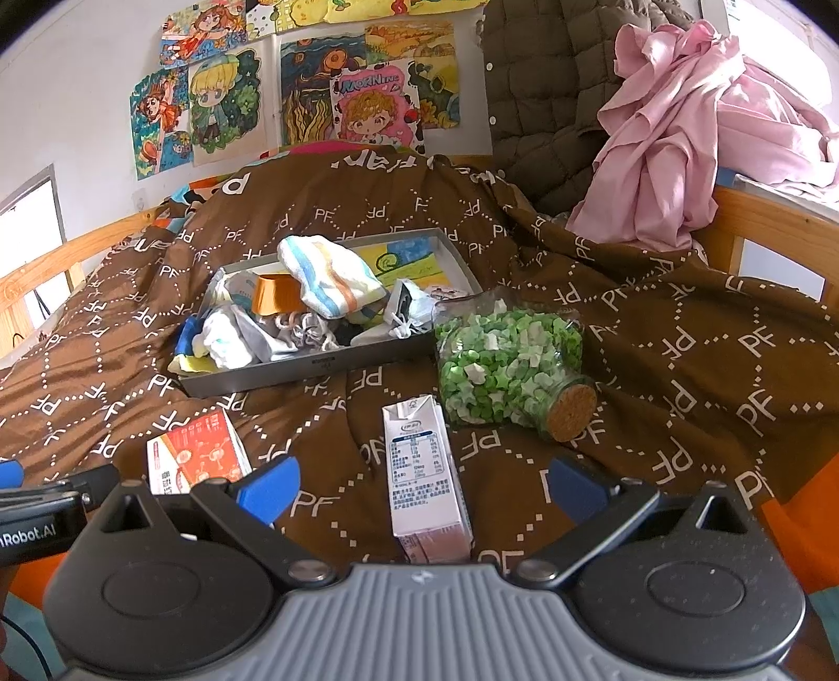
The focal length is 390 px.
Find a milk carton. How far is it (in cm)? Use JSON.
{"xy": [425, 480], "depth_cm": 22.0}
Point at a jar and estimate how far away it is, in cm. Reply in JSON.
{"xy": [512, 362], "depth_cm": 29.1}
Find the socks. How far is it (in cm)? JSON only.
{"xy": [328, 281], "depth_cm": 39.6}
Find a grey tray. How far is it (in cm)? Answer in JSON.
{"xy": [315, 367], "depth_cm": 38.7}
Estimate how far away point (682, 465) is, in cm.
20.7
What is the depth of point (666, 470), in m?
0.214
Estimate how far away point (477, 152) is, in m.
1.006
